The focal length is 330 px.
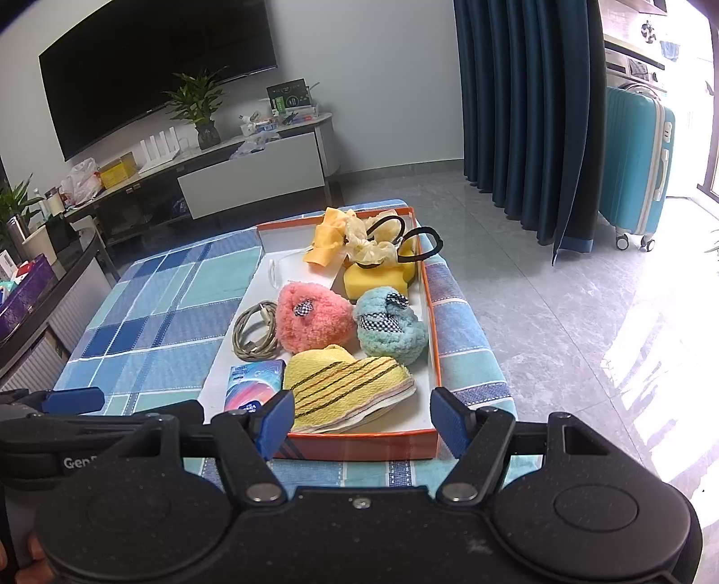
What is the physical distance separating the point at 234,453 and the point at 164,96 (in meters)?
1.904

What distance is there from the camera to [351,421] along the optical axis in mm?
251

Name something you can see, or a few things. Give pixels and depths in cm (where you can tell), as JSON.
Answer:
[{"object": "orange-rimmed tray", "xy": [430, 315], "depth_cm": 29.4}, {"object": "dark curtain", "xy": [530, 112], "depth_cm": 90.6}, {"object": "yellow sponge", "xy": [373, 279]}, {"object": "yellow striped towel", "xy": [346, 382], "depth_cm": 25.3}, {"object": "teal suitcase", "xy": [638, 162]}, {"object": "side table", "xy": [81, 290], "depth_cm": 64.5}]

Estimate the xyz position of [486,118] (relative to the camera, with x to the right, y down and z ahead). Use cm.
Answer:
(55.3, -88.5, 124.2)

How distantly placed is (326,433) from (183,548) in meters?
0.218

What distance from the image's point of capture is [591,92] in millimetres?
637

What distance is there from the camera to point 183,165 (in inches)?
49.40

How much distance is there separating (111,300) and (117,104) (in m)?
1.547

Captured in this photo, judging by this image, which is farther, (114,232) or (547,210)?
(114,232)

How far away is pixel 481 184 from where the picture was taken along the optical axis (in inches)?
58.39

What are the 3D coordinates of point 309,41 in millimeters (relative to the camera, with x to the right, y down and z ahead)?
(-263, -1355, 1227)

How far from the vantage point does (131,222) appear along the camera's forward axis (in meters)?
1.433

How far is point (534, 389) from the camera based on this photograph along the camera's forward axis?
70.4cm

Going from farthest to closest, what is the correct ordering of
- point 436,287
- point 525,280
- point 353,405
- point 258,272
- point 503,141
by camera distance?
point 503,141
point 525,280
point 258,272
point 436,287
point 353,405

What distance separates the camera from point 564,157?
83.4 centimetres

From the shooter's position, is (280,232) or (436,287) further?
(280,232)

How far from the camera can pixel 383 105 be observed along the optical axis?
1507mm

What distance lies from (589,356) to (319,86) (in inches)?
65.15
